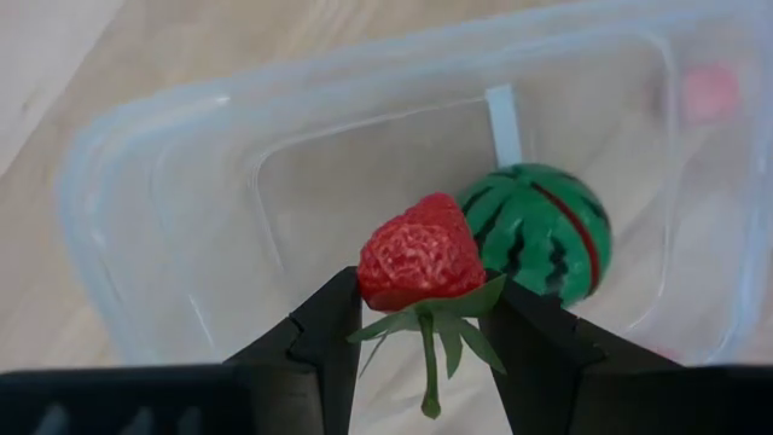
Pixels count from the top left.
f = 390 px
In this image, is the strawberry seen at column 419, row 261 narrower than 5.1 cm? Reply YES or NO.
YES
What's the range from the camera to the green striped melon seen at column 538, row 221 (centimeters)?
13.2 cm
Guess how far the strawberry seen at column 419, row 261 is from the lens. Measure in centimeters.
8.8 cm
